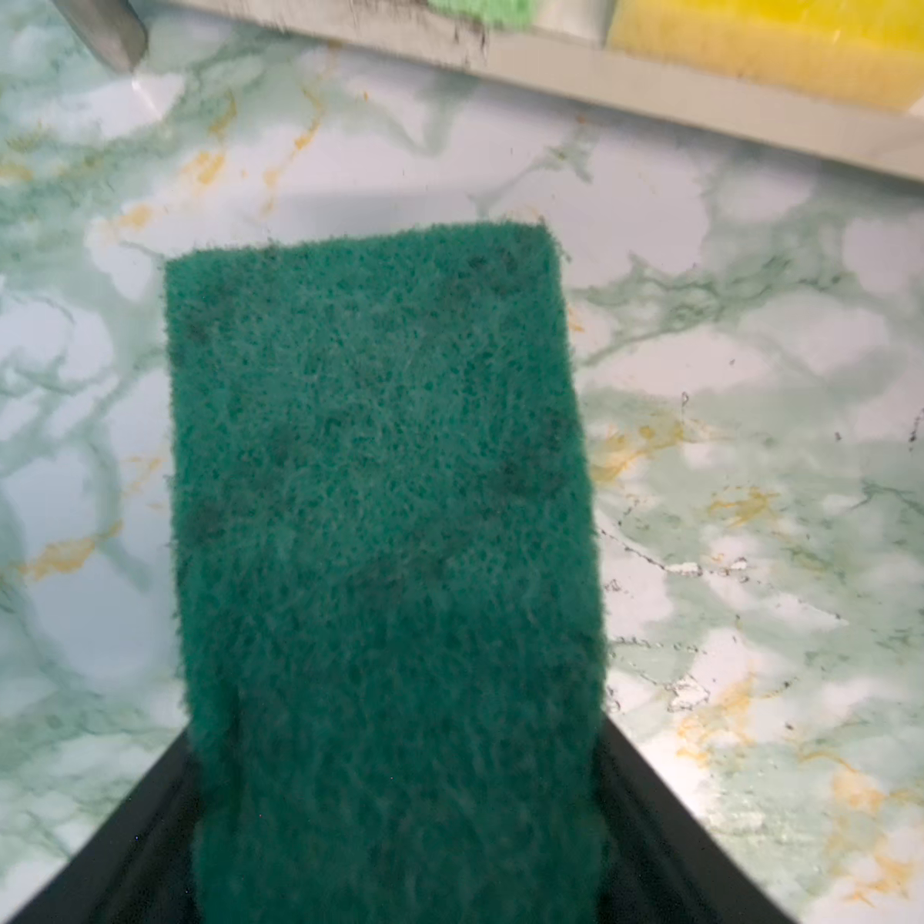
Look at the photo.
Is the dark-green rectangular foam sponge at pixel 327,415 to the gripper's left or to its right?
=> Left
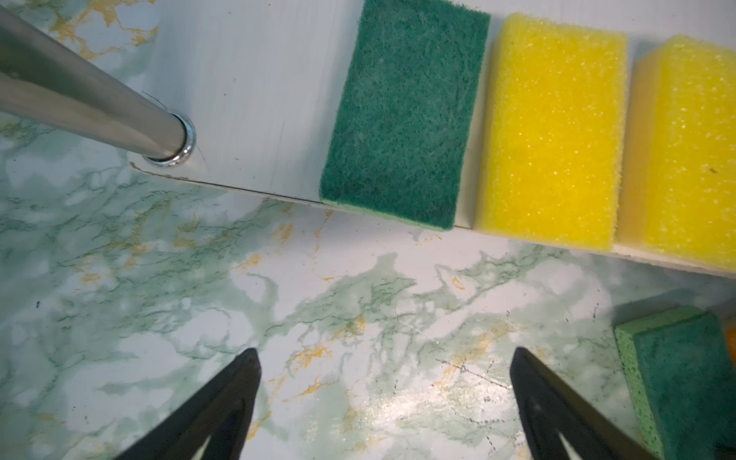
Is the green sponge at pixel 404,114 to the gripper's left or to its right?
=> Right
